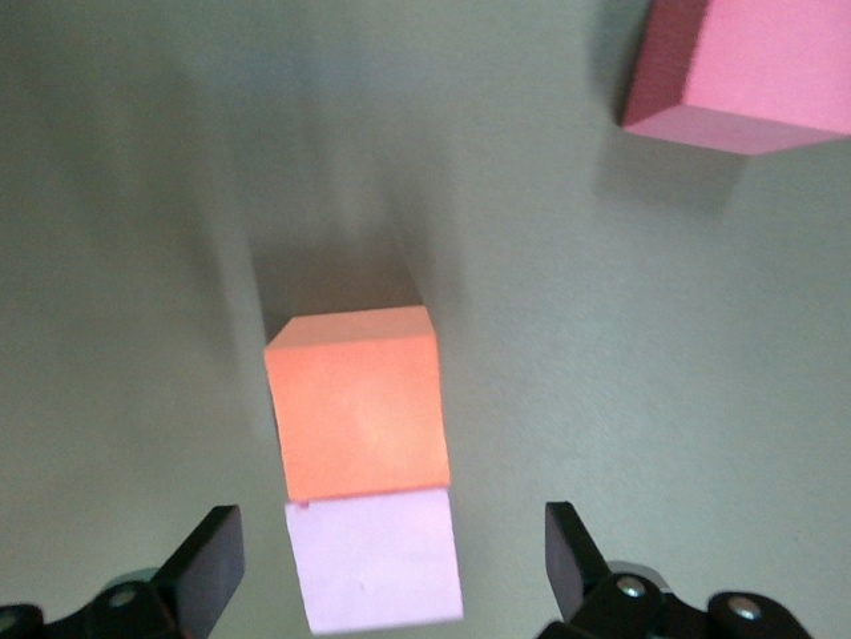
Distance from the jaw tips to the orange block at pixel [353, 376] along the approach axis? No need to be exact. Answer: 2cm
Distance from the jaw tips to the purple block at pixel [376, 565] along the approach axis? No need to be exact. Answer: 3cm
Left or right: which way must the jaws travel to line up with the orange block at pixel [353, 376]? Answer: Left
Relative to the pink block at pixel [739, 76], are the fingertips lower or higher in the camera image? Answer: Lower
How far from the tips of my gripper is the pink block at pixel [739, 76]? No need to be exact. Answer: 18cm
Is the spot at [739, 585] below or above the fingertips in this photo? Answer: Below
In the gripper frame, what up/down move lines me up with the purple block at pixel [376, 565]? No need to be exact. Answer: Down by 4cm
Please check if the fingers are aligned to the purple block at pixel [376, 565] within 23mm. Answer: No
